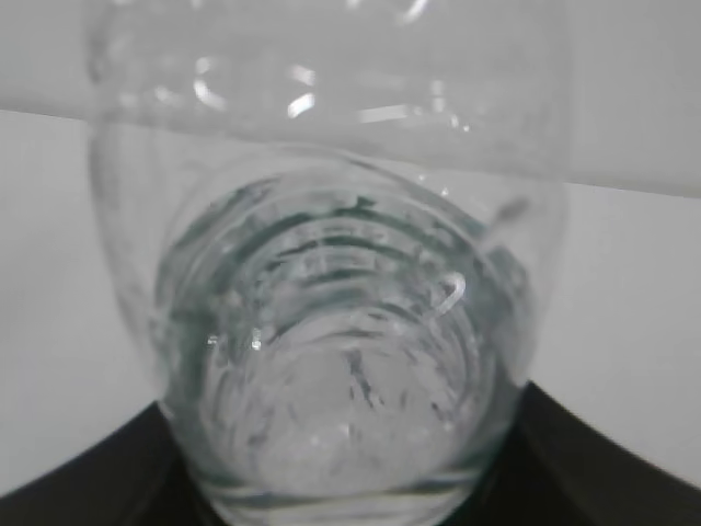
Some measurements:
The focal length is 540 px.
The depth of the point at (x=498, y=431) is 3.6 in.
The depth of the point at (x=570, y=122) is 16.2 in.
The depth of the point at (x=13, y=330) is 12.7 in.
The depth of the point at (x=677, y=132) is 16.5 in.
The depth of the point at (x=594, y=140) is 17.3 in.
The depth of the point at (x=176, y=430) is 3.3 in.
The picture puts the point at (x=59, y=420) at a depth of 10.8 in.
